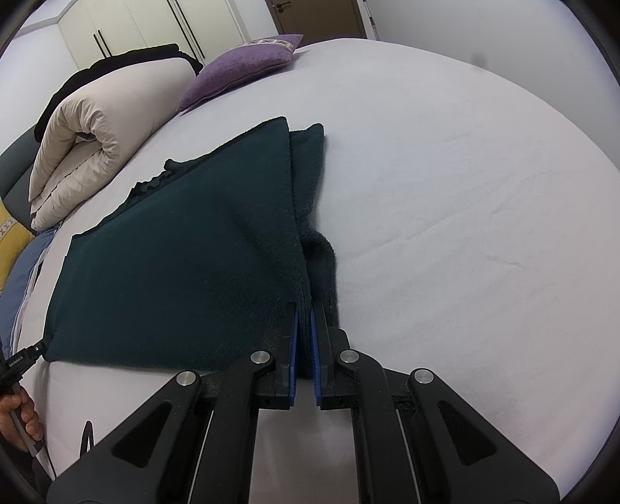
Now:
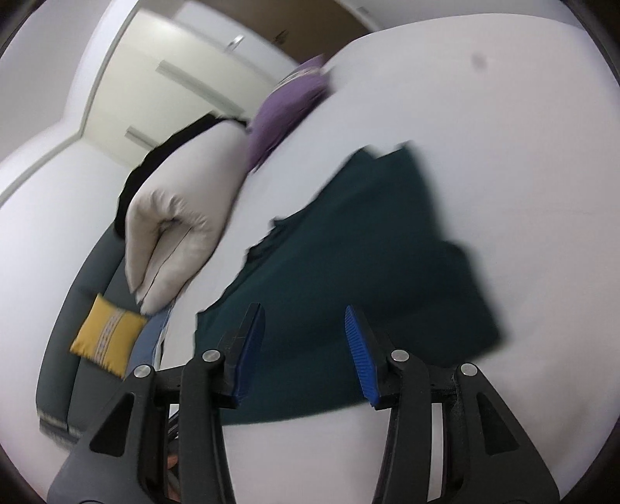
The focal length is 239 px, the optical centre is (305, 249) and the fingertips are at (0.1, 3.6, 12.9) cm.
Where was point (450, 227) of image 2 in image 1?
[321, 219]
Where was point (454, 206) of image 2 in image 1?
[335, 198]
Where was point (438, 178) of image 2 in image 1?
[333, 167]
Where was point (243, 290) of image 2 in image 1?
[114, 223]
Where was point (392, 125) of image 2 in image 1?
[320, 107]
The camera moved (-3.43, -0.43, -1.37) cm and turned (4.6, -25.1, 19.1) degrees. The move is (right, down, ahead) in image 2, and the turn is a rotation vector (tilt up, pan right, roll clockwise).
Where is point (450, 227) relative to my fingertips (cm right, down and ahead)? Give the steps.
In image 1: (321, 219)
Lens distortion: too large to triangulate
Estimated depth ≈ 15.3 cm
Right of the camera ≈ 10.8 cm
Down from the camera ≈ -1.7 cm
Offset = (right, down, depth) − fingertips = (10.8, -1.7, 15.3) − (0.1, 3.6, 12.9) = (10.7, -5.3, 2.4) cm
Between the fingers? no
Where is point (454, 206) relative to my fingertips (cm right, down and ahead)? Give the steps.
In image 1: (335, 198)
Lens distortion: too large to triangulate
Estimated depth ≈ 15.8 cm
Right of the camera ≈ 11.6 cm
Down from the camera ≈ -3.4 cm
Offset = (right, down, depth) − fingertips = (11.6, -3.4, 15.8) − (0.1, 3.6, 12.9) = (11.5, -7.0, 2.9) cm
Between the fingers? no
